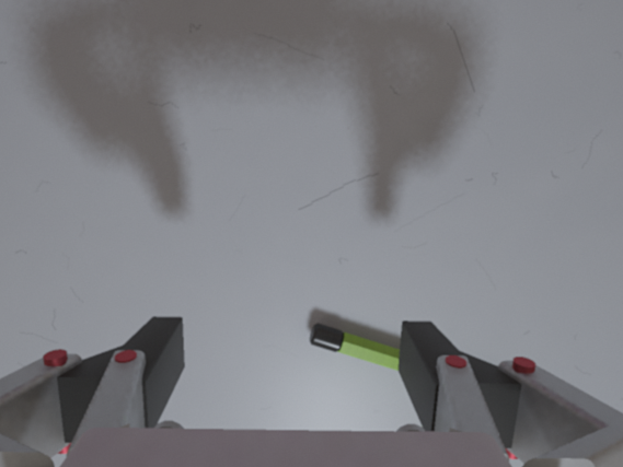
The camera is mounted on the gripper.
Hey, which is nearer the camera, the spot at pixel x=216, y=13 or the spot at pixel x=485, y=277?
Answer:
spot at pixel x=216, y=13
Give the depth of the spot at pixel x=250, y=119 relative to the camera. I need it in cm. Just the number.
Answer:
14.8
does the camera sit more than 10 cm from the spot at pixel x=44, y=174
(yes/no)
Answer:
Yes
